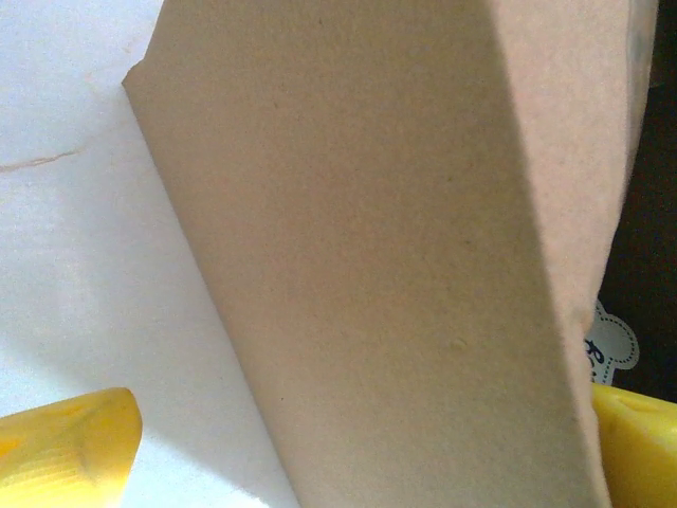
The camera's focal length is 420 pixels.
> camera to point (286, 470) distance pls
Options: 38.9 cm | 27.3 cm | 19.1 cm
19.1 cm
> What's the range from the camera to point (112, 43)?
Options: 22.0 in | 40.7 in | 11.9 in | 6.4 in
6.4 in
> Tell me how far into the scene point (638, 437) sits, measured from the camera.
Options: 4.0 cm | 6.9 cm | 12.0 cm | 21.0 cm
6.9 cm
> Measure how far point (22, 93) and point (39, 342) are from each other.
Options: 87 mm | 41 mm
87 mm
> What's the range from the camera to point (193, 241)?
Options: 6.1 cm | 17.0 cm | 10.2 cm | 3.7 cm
17.0 cm
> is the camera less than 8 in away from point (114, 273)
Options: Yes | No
Yes
